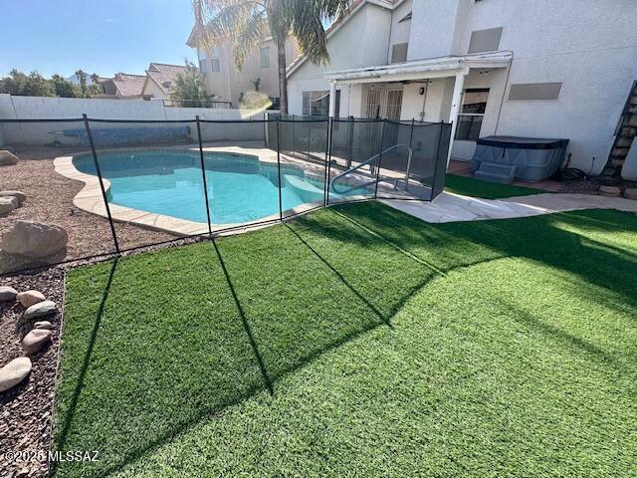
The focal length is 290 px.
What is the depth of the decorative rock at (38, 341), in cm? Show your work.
Opposite edges: (49, 329), (25, 353)
Real size ≈ 28.3 cm
Size in pixels = sqrt((49 - 25)^2 + (353 - 329)^2) = 34 px
Distance = focal length * real size / size in pixels = 290 * 28.3 / 34 = 241.4 cm
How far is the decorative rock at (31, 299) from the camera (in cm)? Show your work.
Opposite edges: (18, 302), (41, 292)
Real size ≈ 25.3 cm
Size in pixels = sqrt((41 - 18)^2 + (302 - 292)^2) = 25 px
Distance = focal length * real size / size in pixels = 290 * 25.3 / 25 = 293.5 cm
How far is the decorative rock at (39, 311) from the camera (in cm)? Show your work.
Opposite edges: (22, 314), (57, 307)
Real size ≈ 33.4 cm
Size in pixels = sqrt((57 - 22)^2 + (314 - 307)^2) = 36 px
Distance = focal length * real size / size in pixels = 290 * 33.4 / 36 = 269.1 cm
